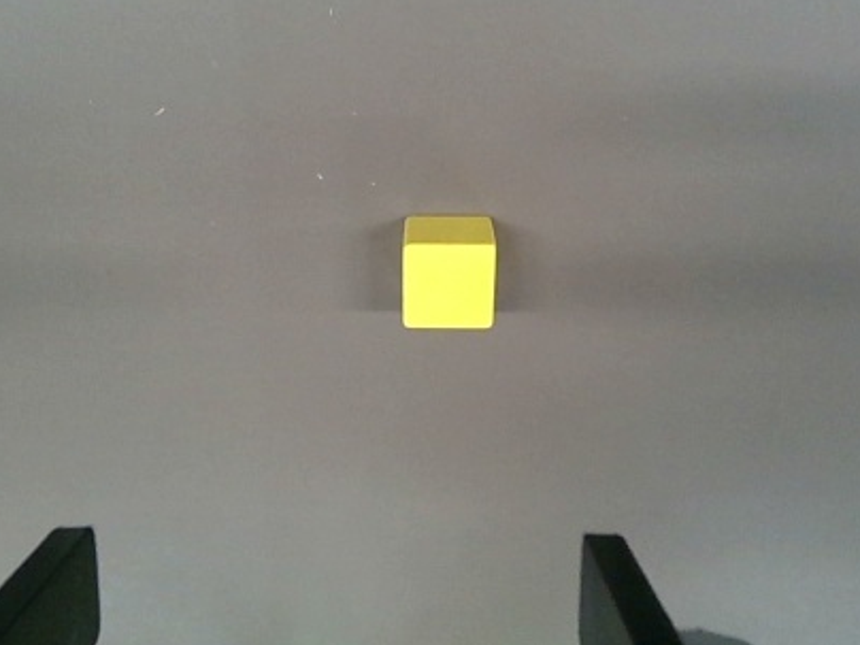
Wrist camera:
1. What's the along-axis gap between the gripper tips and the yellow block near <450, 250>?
About 10.8 in.
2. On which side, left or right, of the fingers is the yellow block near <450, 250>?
Right.
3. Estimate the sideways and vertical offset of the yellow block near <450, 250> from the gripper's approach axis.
Right 1.5 in, up 1.2 in.
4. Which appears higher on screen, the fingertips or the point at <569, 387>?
The point at <569, 387>.
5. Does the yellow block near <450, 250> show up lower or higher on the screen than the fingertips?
Higher.
